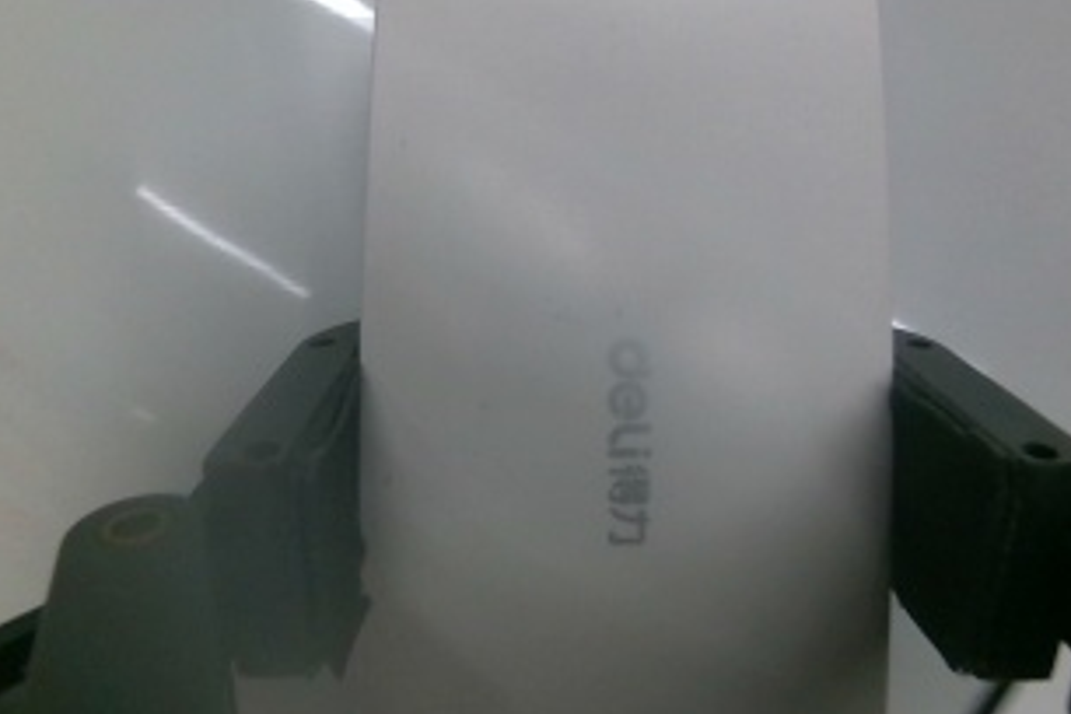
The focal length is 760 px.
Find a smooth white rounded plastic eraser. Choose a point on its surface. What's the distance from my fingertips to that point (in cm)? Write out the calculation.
Where the fingertips would meet: at (601, 369), depth: about 11.2 cm
Smooth white rounded plastic eraser: at (628, 344), depth: about 8.1 cm
Forward = object depth - fingertip depth = 8.1 - 11.2 = -3.1 cm
Right of the fingertips: about 0.0 cm
Down from the fingertips: about -0.4 cm
Distance = sqrt(forward^2 + right^2 + down^2) = sqrt((-3.1)^2 + 0.0^2 + (-0.4)^2) = 3.1 cm
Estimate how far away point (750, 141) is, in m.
0.08
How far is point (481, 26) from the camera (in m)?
0.09
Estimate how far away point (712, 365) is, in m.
0.08
